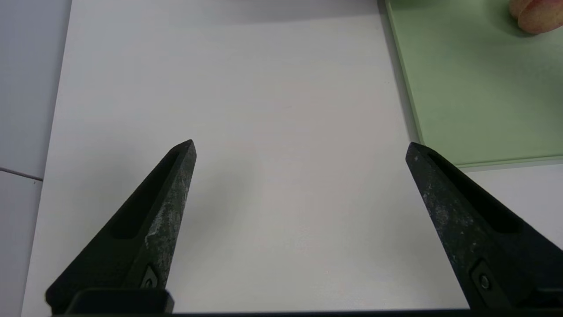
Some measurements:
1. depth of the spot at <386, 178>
0.315 m.
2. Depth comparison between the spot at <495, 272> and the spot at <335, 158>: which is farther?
The spot at <335, 158>.
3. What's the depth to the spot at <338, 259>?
0.289 m.
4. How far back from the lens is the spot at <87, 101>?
0.346 m.
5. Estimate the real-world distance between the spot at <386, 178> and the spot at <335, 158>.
0.060 m.
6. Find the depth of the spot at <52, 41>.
0.353 m.
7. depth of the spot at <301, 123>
0.336 m.
